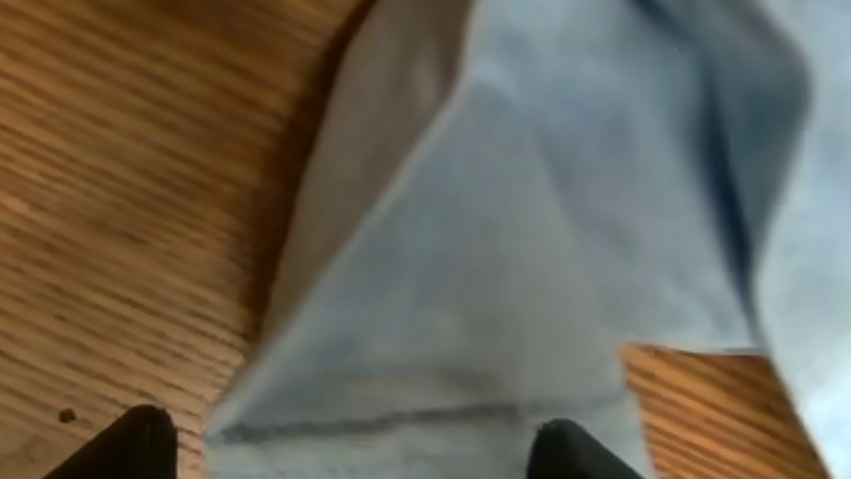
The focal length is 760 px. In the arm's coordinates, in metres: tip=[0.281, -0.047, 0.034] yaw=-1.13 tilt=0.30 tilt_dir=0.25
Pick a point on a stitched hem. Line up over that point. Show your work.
Stitched hem: at (391, 435)
Going straight down, the gripper lands at: (344, 384)
Error right in the image ~ 0.006 m
Error up in the image ~ -0.007 m
Image right, in the arm's axes = (cos(yaw), sin(yaw)) = (cos(-1.13), sin(-1.13)) = (0.427, -0.904)
Image up, in the arm's axes = (-sin(yaw), cos(yaw)) = (0.904, 0.427)
Move = error right * image right + error up * image up = 0.006 * (0.427, -0.904) + (-0.007) * (0.904, 0.427) = (-0.004, -0.008) m
Target = tip + move = (0.281, -0.047) + (-0.004, -0.008) = (0.277, -0.055) m
Length of the move = sqrt((-0.004)**2 + (-0.008)**2) = 0.009 m
Lined up before the move (within 0.02 m)? 0.009 < 0.02, so yes
